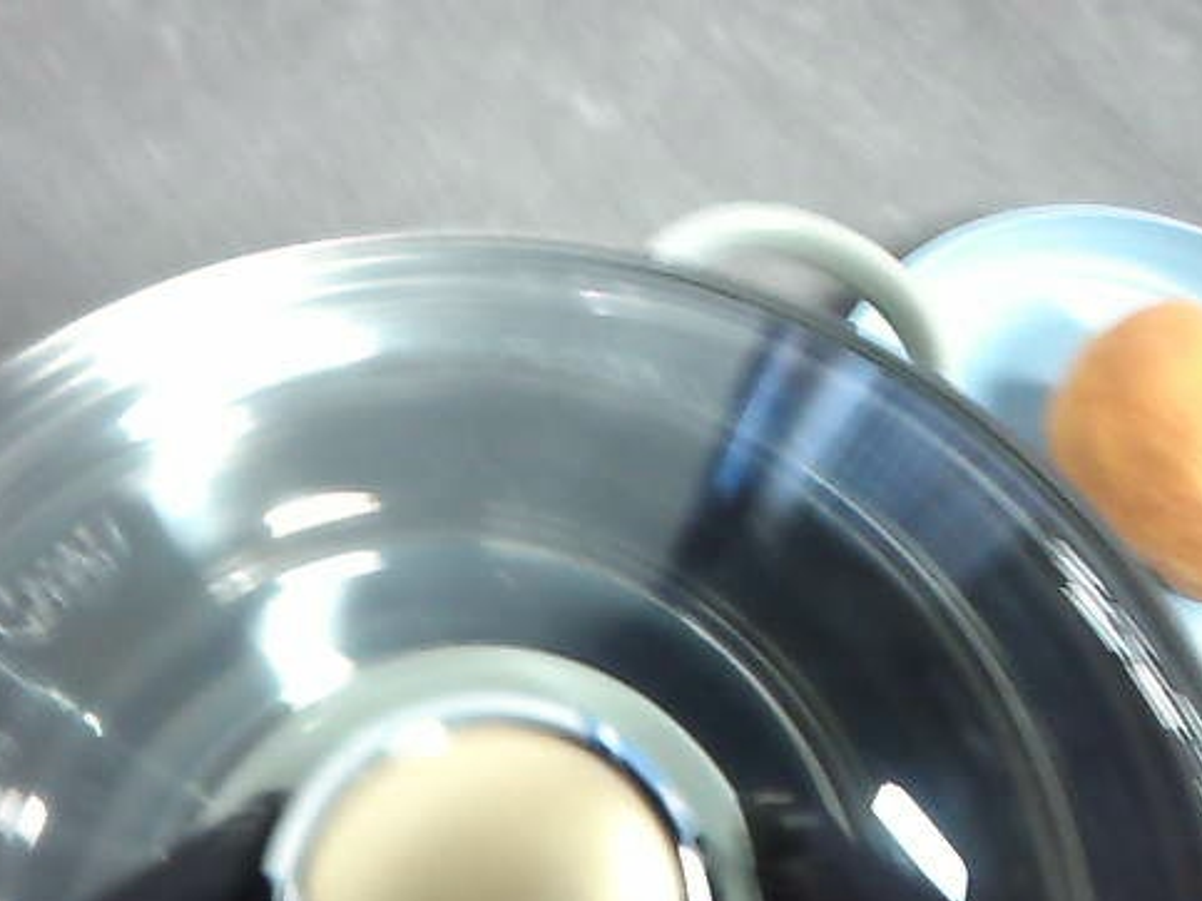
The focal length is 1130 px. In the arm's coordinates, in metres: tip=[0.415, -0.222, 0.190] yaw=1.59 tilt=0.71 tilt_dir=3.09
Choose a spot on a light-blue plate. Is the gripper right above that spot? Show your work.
Light-blue plate: at (1024, 284)
Spot straight below the gripper: (518, 827)
Error right in the image ~ 0.170 m
Error up in the image ~ 0.194 m
Image right, in the arm's axes = (cos(yaw), sin(yaw)) = (cos(1.59), sin(1.59)) = (-0.019, 1.000)
Image up, in the arm's axes = (-sin(yaw), cos(yaw)) = (-1.000, -0.019)
Move = error right * image right + error up * image up = 0.170 * (-0.019, 1.000) + 0.194 * (-1.000, -0.019) = (-0.197, 0.166) m
Target = tip + move = (0.415, -0.222) + (-0.197, 0.166) = (0.218, -0.056) m
Length of the move = sqrt((-0.197)**2 + 0.166**2) = 0.258 m
Lined up (within 0.02 m)? 0.258 >= 0.02, so no
